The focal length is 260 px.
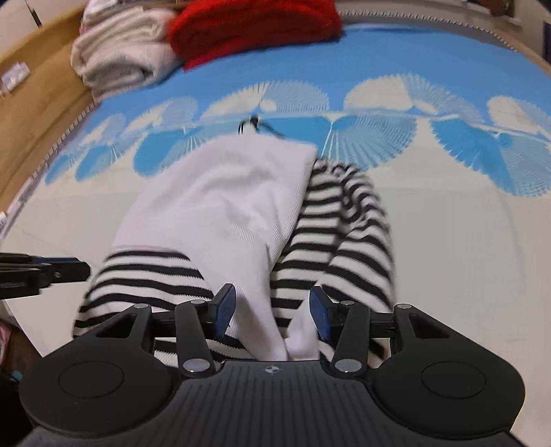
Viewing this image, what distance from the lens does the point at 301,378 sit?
0.05 m

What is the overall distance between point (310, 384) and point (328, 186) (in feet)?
0.66

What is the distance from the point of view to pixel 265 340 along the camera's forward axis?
0.466ft

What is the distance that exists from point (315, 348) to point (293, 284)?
5.3cm

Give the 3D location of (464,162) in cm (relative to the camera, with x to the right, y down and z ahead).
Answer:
(26.4, -9.3, 27.7)

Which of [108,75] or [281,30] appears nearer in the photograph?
[281,30]

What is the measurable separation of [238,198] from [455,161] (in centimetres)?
29.6

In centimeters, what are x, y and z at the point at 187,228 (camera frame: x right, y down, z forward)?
(-7.5, -0.1, 21.8)

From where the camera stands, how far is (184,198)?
0.24 m

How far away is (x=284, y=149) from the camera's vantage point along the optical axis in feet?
0.83

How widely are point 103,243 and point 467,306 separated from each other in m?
0.51

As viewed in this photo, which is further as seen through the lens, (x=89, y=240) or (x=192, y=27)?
(x=192, y=27)

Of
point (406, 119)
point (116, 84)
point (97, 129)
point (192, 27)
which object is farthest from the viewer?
point (116, 84)

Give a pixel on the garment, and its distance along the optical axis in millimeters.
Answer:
(224, 206), 224 millimeters

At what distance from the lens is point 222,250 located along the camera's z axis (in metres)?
0.20

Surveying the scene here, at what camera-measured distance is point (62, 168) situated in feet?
2.16

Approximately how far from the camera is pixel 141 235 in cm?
23.0

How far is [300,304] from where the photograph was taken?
0.19 metres
